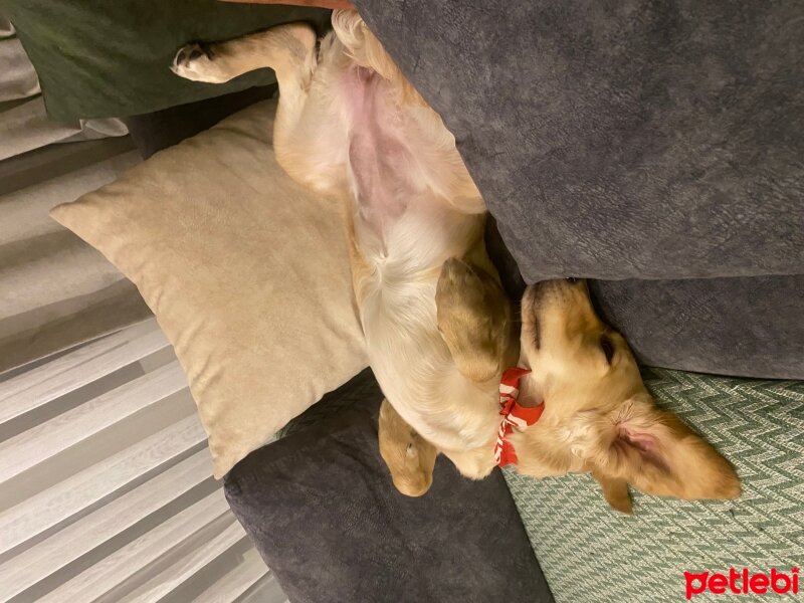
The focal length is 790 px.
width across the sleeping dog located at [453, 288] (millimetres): 185
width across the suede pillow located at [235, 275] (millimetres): 371
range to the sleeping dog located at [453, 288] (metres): 0.93
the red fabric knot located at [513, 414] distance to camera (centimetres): 95
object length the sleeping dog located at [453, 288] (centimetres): 74
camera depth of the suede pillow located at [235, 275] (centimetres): 99
